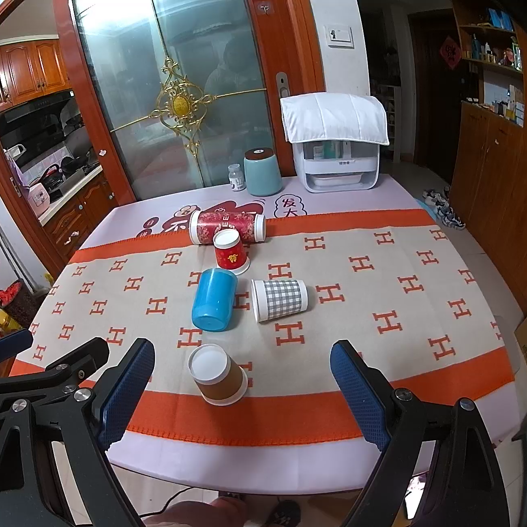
Sorting items by how far they are from the camera, farthest first, does the brown paper cup at (221, 381) come after the red canister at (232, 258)? Answer: yes
Suppose a sound pulse were emitted from the camera. Which would it hit later, the brown paper cup at (221, 381) or the red canister? Answer: the red canister
